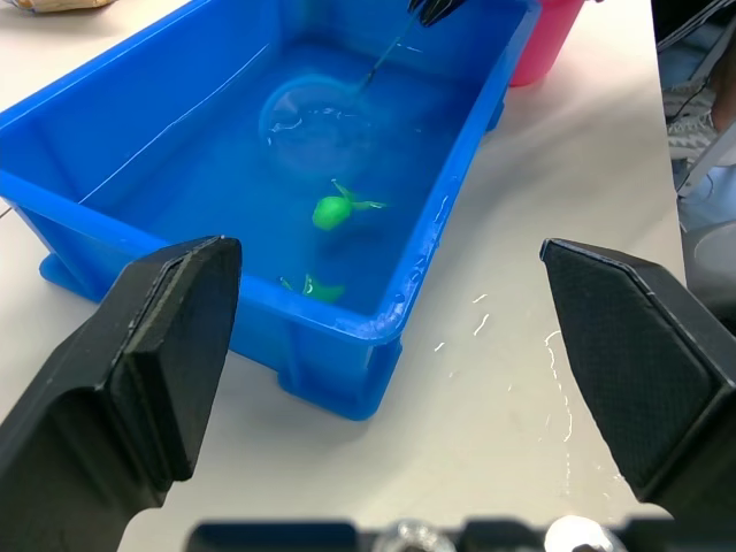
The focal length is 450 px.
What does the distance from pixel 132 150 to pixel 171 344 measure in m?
0.227

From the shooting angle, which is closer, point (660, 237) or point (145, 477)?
point (145, 477)

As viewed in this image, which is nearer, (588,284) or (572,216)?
(588,284)

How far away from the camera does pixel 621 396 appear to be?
0.235 feet

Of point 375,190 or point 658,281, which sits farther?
point 375,190

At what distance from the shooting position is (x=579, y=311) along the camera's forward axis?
0.084m

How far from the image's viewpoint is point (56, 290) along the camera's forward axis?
23.0 centimetres

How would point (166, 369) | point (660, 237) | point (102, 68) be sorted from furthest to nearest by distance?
point (660, 237) → point (102, 68) → point (166, 369)

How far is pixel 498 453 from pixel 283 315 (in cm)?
12.4

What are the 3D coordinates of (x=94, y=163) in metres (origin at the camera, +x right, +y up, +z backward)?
(-0.137, 0.056, -0.230)

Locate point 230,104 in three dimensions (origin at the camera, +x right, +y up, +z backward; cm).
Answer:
(-8.9, 11.3, -30.0)

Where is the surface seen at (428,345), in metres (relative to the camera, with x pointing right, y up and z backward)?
(0.033, -0.037, -0.233)

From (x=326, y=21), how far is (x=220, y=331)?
1.092ft

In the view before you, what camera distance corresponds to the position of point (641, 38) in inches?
17.97

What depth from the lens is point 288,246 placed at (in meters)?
0.244

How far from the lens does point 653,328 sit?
2.53 inches

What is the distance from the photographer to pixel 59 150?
0.686 ft

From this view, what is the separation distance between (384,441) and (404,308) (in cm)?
8.2

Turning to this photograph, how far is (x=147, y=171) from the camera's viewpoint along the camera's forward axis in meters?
0.261

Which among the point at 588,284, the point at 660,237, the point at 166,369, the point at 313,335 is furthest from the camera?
the point at 660,237

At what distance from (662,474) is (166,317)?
7.4 centimetres

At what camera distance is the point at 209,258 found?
76 mm
